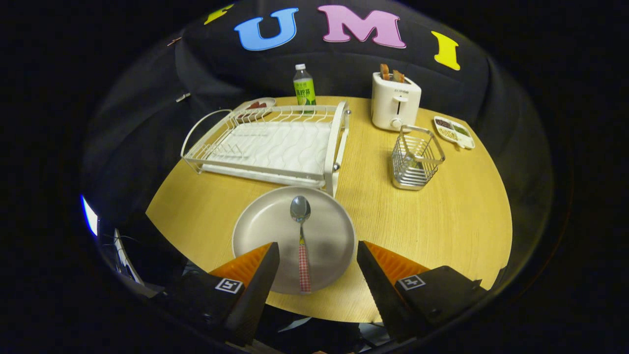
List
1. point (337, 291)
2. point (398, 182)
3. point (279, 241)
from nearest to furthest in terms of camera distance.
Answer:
1. point (337, 291)
2. point (279, 241)
3. point (398, 182)

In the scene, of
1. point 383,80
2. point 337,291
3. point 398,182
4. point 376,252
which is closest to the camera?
point 376,252

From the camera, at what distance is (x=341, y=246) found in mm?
212

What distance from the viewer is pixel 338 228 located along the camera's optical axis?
230 millimetres

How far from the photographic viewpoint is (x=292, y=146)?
0.385 metres

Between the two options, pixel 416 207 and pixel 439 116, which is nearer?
pixel 416 207

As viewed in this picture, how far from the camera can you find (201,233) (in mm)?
263

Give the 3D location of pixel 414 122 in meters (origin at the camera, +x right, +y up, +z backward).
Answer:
(0.266, 0.194, -0.362)

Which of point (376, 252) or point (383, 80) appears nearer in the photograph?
point (376, 252)

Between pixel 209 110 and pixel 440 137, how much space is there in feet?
3.901

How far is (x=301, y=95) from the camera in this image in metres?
0.422

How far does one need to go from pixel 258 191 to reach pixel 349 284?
0.260 m

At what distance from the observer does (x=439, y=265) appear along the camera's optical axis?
0.173m

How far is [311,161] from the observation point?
0.345 m

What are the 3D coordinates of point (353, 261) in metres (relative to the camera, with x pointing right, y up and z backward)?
(0.051, -0.131, -0.208)

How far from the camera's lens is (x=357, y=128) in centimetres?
42.3

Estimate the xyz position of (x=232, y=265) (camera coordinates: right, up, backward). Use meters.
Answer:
(-0.065, -0.070, -0.093)

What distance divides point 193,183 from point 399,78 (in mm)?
668

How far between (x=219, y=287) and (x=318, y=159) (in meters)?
0.319

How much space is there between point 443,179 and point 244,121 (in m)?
0.643

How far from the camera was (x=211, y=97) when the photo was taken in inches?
27.21

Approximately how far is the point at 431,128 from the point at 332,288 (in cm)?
56.9

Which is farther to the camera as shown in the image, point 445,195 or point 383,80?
point 383,80
